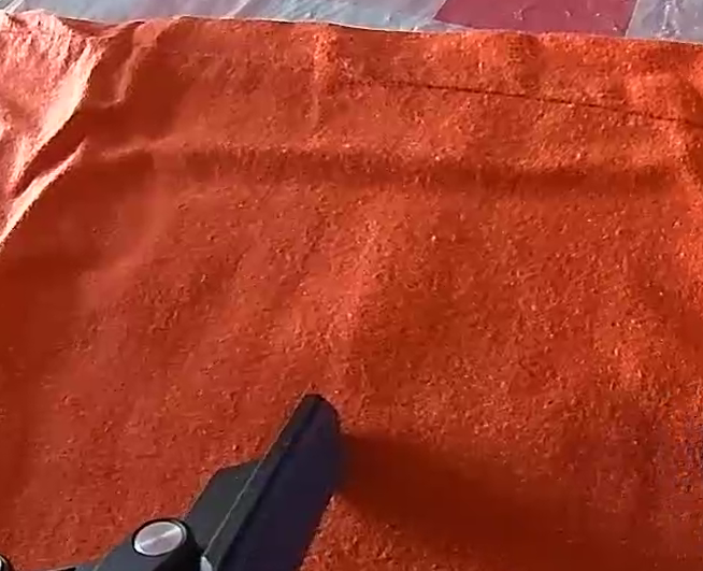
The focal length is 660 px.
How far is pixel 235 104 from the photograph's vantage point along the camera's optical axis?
172 mm

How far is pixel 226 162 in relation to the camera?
0.16 meters

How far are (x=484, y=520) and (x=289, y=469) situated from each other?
1.55 inches

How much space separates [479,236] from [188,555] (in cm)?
9.0

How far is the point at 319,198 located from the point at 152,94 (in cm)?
6.7

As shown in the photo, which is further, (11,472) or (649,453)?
(11,472)

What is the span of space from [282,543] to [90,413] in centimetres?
6.9

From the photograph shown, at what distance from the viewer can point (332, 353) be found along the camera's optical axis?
13.5 centimetres

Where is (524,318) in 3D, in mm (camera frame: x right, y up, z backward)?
(34, -7, -128)

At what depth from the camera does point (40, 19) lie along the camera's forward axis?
21.4cm

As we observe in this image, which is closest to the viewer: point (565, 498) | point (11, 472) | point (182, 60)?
point (565, 498)

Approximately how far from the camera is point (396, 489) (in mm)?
119

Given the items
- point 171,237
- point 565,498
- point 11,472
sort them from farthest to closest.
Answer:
point 171,237
point 11,472
point 565,498

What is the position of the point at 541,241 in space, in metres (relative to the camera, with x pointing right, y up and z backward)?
(0.040, 0.009, -0.135)

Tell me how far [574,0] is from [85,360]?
0.17m

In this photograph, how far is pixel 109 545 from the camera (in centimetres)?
12.4

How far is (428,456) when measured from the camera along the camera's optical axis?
120mm

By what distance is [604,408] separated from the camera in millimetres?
117

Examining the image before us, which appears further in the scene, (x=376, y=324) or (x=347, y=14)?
(x=347, y=14)

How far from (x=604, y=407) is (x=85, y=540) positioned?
10.9 centimetres

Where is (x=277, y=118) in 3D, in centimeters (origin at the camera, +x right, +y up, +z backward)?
(-2.0, 4.2, -16.7)

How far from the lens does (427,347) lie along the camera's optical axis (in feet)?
0.43
